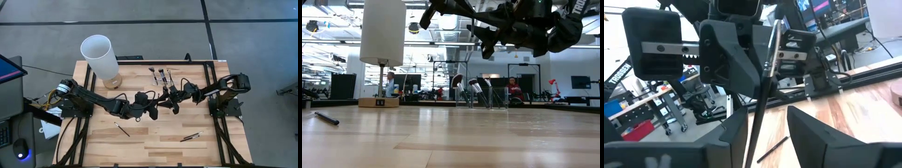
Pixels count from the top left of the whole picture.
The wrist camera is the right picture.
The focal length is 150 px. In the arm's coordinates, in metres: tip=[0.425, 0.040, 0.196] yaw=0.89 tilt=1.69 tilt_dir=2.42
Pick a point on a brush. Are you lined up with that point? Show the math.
Brush: at (762, 93)
Spot straight below the gripper: (767, 110)
Offset right in the image ≈ 0.000 m
Offset up in the image ≈ -0.008 m (as if seen from straight overhead; perspective puts the point's pixel above the landing spot)
Image right, in the arm's axes = (cos(yaw), sin(yaw)) = (cos(0.89), sin(0.89)) = (0.629, 0.777)
Image up, in the arm's axes = (-sin(yaw), cos(yaw)) = (-0.777, 0.629)
Move = offset right · image right + offset up · image up = 0.000 · (0.629, 0.777) + (-0.008) · (-0.777, 0.629) = (0.006, -0.005) m
Target = tip + move = (0.425, 0.040) + (0.006, -0.005) = (0.431, 0.035) m
Distance to move = √(0.006² + (-0.005)²) = 0.008 m
Lined up (within 0.02 m)? 0.008 < 0.02, so yes
